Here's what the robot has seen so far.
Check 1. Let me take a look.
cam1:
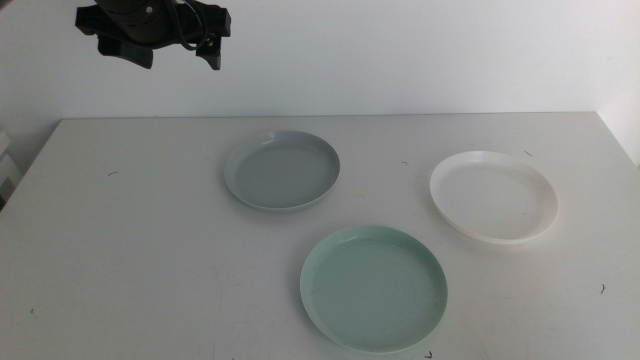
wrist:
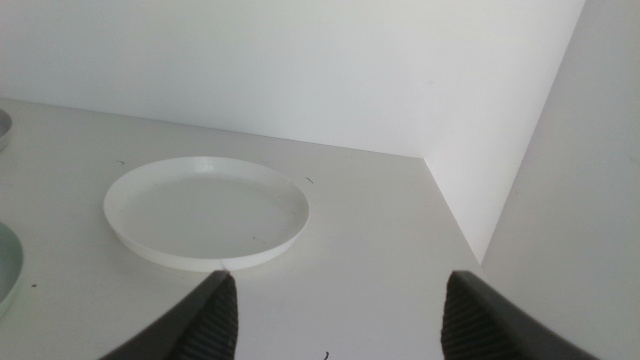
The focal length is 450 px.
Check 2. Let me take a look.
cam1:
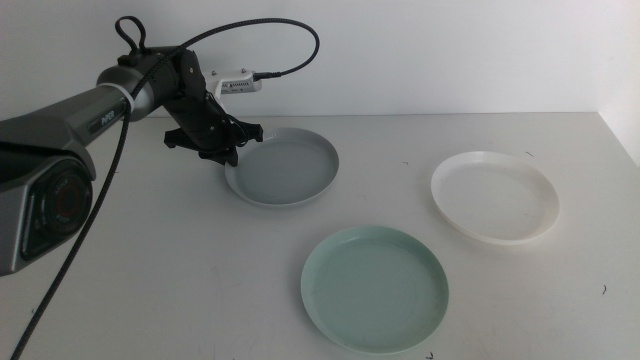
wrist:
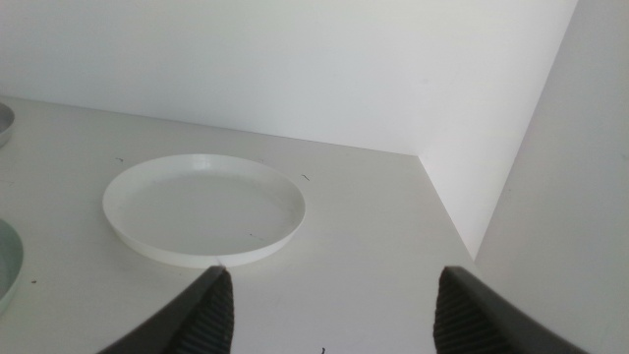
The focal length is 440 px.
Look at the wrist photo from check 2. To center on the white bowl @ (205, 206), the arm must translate left.
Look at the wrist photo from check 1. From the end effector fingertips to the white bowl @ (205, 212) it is 347 millimeters.
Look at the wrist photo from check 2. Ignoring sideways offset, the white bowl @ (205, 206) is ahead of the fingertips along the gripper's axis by 312 millimeters.
